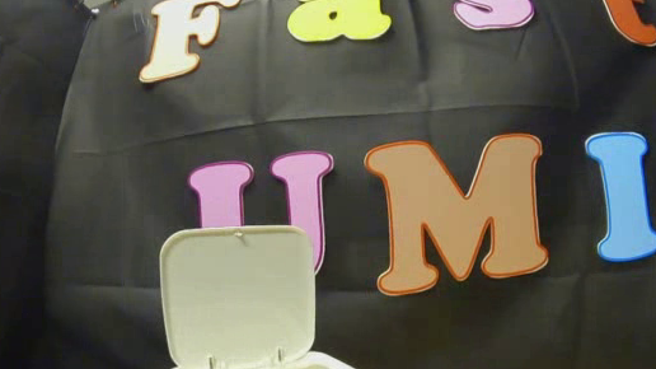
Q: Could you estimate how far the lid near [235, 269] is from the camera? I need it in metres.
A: 0.469
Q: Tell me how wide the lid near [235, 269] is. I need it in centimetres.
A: 18.9
